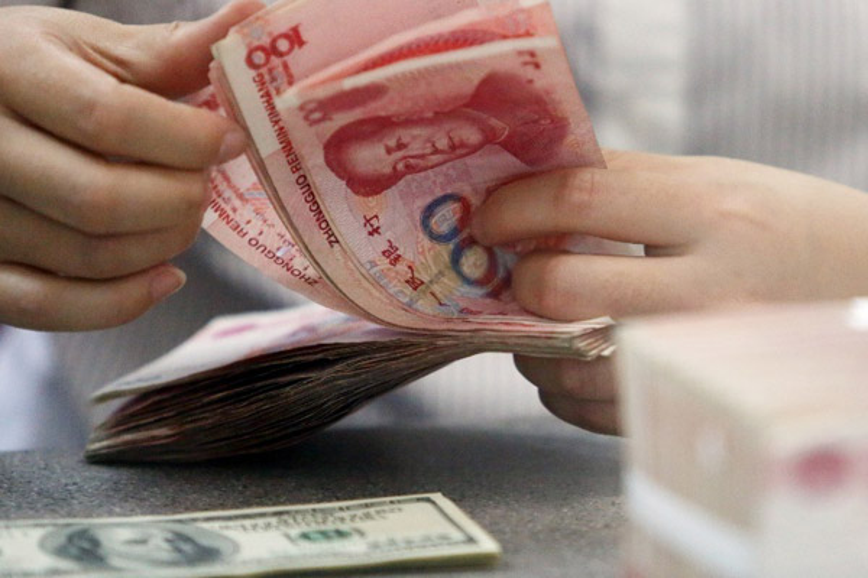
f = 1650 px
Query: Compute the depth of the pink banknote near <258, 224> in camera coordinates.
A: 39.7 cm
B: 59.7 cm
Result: A
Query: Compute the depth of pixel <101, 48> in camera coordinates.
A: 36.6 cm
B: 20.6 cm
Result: A
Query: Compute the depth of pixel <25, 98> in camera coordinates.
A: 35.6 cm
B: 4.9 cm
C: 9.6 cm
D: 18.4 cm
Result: A
